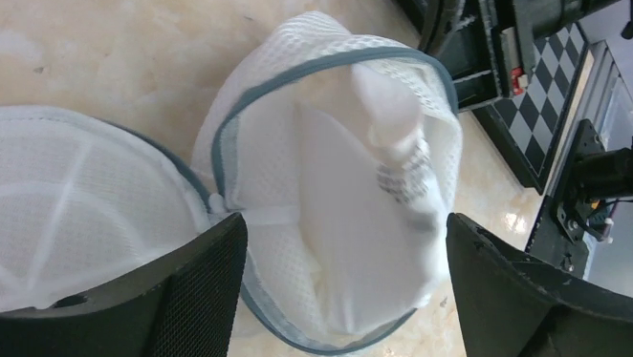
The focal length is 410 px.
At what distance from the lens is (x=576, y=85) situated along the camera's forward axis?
542 millimetres

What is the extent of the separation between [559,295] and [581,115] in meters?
0.632

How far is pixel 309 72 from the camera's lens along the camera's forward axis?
0.171 metres

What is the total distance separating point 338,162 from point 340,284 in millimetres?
58

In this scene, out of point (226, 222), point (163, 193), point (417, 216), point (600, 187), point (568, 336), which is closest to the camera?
point (568, 336)

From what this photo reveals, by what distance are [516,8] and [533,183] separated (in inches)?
9.80

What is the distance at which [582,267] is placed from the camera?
20.03 inches

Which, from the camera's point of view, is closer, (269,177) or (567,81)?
(269,177)

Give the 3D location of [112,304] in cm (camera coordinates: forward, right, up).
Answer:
(7.2, -3.4, -2.1)

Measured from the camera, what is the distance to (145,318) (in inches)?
3.07

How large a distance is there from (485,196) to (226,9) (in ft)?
0.997

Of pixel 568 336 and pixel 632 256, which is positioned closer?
pixel 568 336

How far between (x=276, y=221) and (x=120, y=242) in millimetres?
83

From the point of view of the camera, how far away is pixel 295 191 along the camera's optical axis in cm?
19.9

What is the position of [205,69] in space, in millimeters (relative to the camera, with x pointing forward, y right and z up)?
(266, -70, 69)

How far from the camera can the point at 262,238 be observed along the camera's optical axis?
20.3 centimetres

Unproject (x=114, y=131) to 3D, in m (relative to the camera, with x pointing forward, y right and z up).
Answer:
(0.214, -0.101, 0.024)

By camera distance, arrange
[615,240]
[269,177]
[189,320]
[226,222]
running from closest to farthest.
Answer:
[189,320]
[226,222]
[269,177]
[615,240]

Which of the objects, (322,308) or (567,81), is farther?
(567,81)

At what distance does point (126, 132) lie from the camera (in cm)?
21.8

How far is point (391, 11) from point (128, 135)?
0.862ft

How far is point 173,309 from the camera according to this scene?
0.089 m

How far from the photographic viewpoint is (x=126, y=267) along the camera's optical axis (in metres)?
0.220
